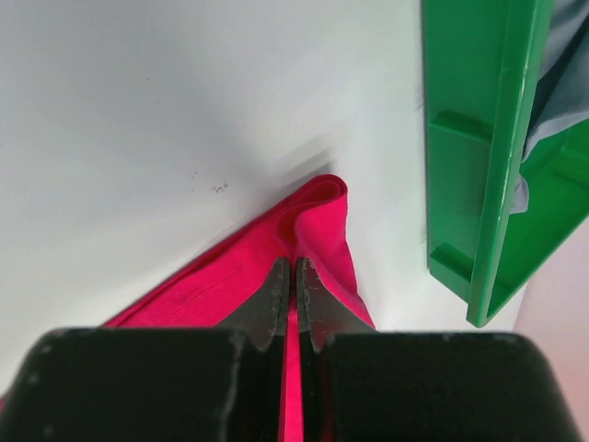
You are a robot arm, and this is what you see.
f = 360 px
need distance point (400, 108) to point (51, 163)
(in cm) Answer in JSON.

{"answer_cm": 17.0}

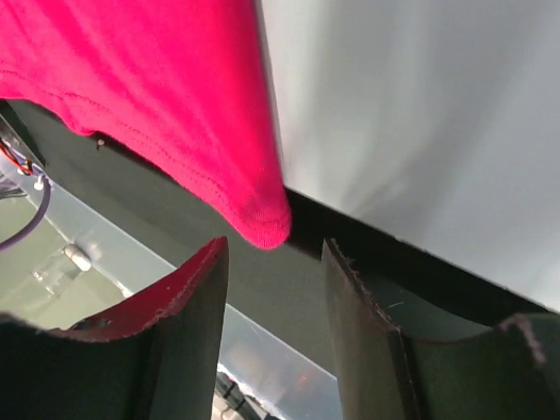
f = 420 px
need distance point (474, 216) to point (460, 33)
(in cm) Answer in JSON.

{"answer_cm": 4.8}

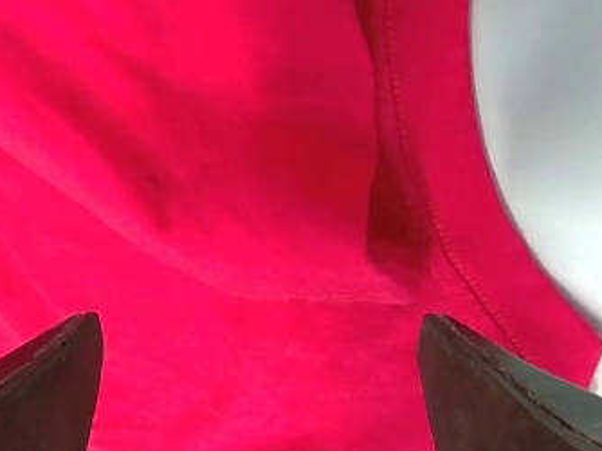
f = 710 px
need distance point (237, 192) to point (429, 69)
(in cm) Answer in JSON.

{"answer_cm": 6.2}

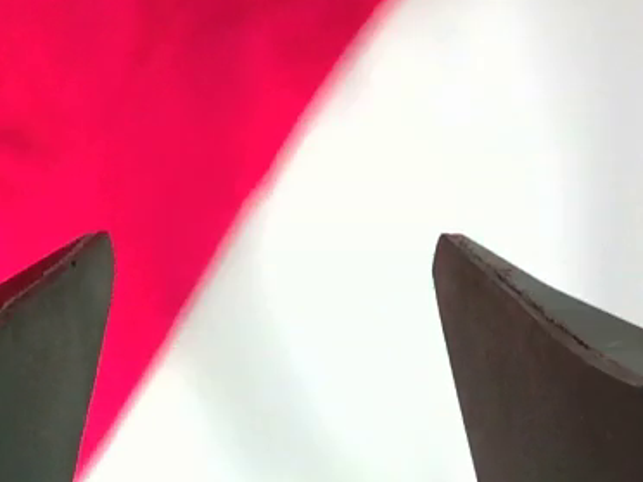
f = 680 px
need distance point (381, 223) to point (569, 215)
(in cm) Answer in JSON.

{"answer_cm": 8.0}

